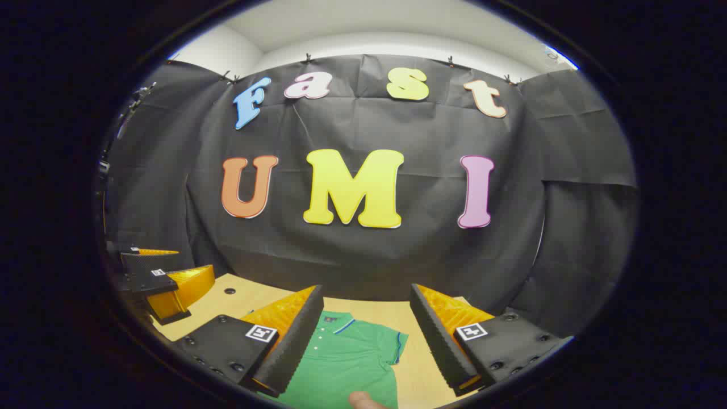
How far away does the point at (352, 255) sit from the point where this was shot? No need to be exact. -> Estimated at 63 centimeters.
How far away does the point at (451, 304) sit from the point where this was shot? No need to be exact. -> Estimated at 10 centimeters.
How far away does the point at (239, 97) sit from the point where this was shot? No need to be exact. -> Estimated at 67 centimeters.
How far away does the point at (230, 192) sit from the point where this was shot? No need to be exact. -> Estimated at 65 centimeters.
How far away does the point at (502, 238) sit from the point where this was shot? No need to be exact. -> Estimated at 59 centimeters.
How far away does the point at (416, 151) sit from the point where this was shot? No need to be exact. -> Estimated at 64 centimeters.
